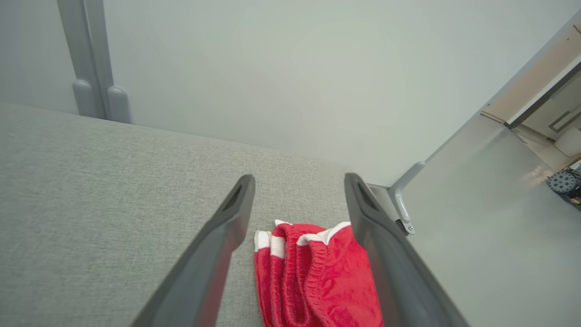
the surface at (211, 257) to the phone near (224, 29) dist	Not in this picture.
